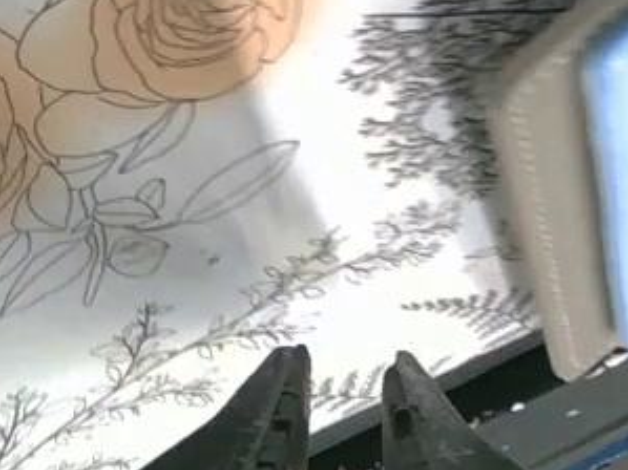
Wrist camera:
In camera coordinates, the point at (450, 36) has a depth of 129 millimeters.
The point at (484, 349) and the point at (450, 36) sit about 93 millimeters from each other.
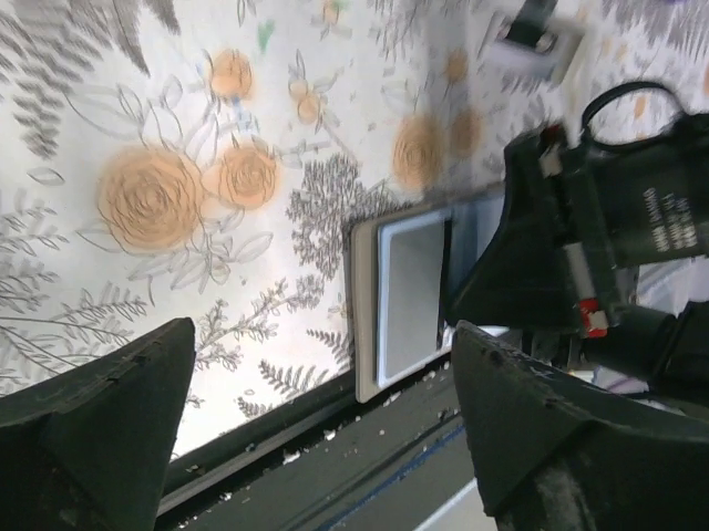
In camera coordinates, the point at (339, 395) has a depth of 266 millimeters.
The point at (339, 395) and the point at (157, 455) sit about 167 millimeters from each other.
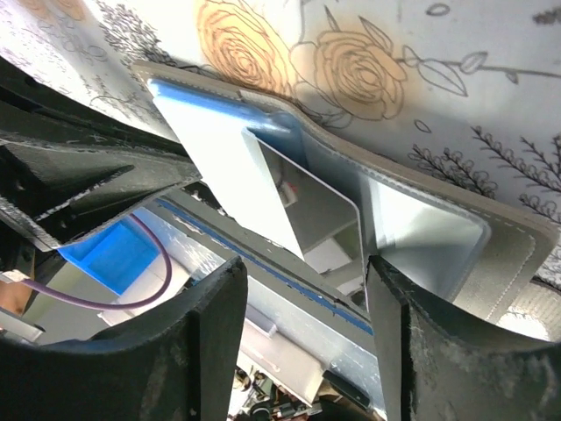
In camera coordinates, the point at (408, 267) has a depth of 134 millimeters.
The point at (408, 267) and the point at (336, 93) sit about 68 millimeters from each other.
